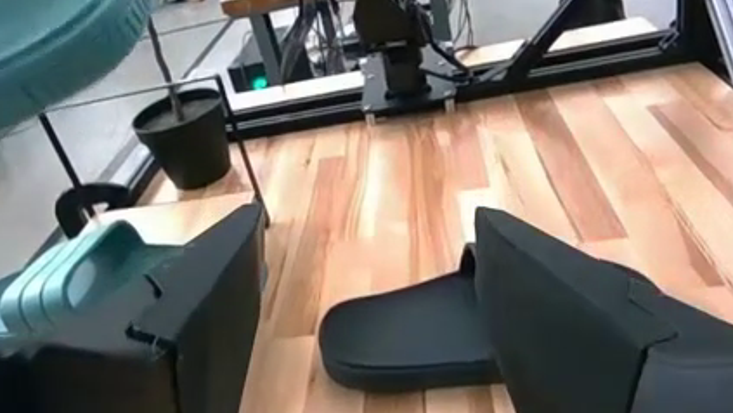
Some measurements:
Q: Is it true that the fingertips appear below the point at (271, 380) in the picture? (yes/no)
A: No.
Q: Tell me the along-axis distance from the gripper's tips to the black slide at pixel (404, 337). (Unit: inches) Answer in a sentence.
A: Measured along the approach axis, the fingertips are short of the black slide at pixel (404, 337) by 9.6 inches.
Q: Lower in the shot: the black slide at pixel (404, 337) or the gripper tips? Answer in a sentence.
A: In the shot, the black slide at pixel (404, 337) appears lower than the gripper tips.
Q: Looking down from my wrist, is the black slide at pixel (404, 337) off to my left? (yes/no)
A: no
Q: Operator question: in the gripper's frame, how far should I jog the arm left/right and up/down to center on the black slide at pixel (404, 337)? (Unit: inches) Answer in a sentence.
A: To center the black slide at pixel (404, 337) on the tool axis, the gripper moves 1.9 inches to the right and 8.9 inches down.
